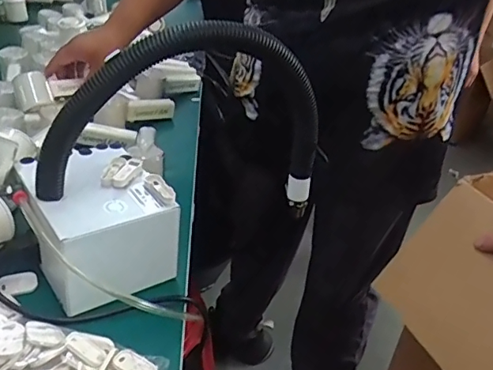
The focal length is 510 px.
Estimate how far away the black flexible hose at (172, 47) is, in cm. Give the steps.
Edge pixels: (45, 137), (317, 136)
Real span ~ 29.2 cm
Span in the image = sqrt((317 - 45)**2 + (137 - 136)**2) = 272 px
Depth = focal length * real span / span in the image = 510 * 29.2 / 272 = 54.8 cm
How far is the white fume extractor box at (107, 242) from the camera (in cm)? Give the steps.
Edge pixels: (73, 150), (113, 301)
Real span ~ 17.5 cm
Span in the image = sqrt((113 - 73)**2 + (301 - 150)**2) = 156 px
Depth = focal length * real span / span in the image = 510 * 17.5 / 156 = 57.2 cm
